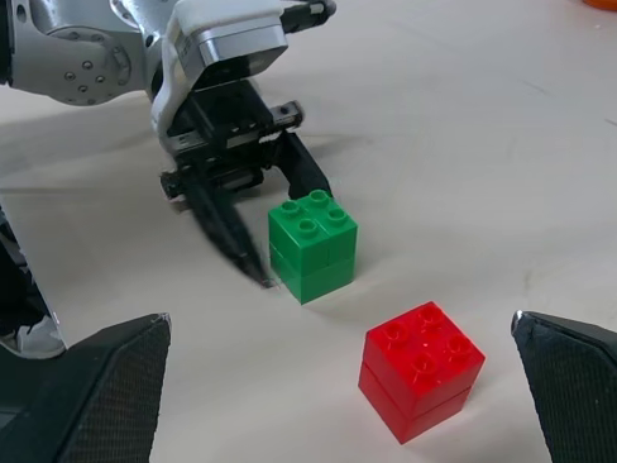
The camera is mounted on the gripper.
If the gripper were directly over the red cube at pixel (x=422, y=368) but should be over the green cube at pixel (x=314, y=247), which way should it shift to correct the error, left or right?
left
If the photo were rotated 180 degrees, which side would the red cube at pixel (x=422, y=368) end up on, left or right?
left
